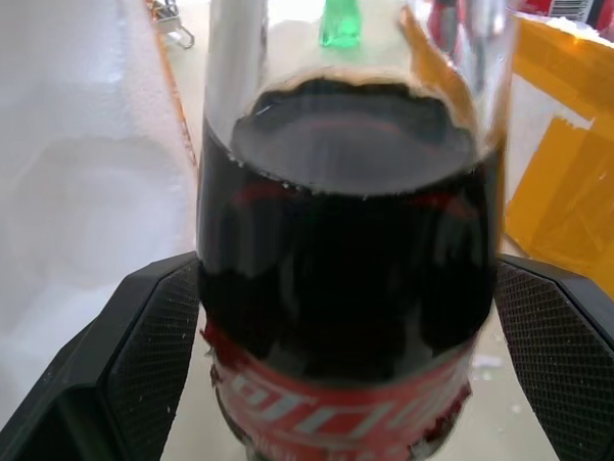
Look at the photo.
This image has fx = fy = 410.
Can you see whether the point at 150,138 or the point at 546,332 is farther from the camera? Probably the point at 150,138.
